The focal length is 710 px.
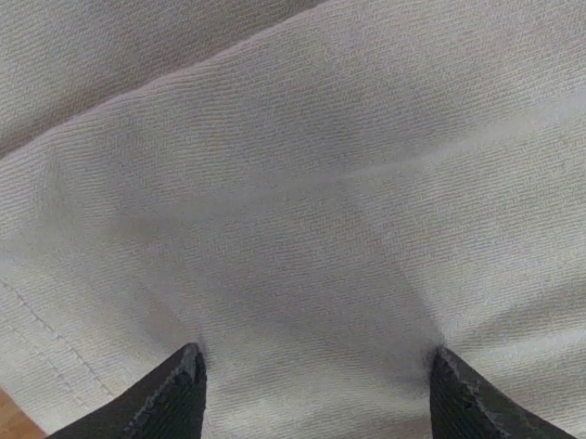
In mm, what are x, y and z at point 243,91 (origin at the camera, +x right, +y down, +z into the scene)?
(-8, -21, 120)

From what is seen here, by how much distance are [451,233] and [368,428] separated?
0.057 meters

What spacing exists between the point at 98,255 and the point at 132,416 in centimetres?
5.1

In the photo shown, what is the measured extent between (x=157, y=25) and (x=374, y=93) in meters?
0.037

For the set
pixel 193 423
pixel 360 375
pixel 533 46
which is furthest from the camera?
pixel 360 375

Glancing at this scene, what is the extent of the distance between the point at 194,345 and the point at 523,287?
0.226 feet

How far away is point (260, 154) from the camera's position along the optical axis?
0.125 meters

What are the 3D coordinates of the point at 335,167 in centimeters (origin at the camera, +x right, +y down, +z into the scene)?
(0.8, -0.9, 12.5)

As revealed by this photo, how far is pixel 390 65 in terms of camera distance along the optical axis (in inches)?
4.49

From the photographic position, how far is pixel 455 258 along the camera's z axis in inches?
5.20

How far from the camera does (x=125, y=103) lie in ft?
0.410

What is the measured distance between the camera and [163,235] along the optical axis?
0.458 feet

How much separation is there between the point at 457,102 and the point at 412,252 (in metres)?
0.031

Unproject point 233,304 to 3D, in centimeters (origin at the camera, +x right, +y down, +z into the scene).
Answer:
(-1.2, 1.8, 14.5)

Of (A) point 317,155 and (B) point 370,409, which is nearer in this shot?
(A) point 317,155

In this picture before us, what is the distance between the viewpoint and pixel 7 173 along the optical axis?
13.6 centimetres

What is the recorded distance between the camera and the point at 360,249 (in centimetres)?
13.4

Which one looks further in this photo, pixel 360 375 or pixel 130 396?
pixel 360 375

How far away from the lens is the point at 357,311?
0.142m

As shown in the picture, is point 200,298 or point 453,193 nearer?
point 453,193

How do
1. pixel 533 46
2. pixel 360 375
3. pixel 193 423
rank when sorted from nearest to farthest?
pixel 533 46 < pixel 193 423 < pixel 360 375

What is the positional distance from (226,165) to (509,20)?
53 mm

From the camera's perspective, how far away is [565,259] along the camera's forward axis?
0.129m
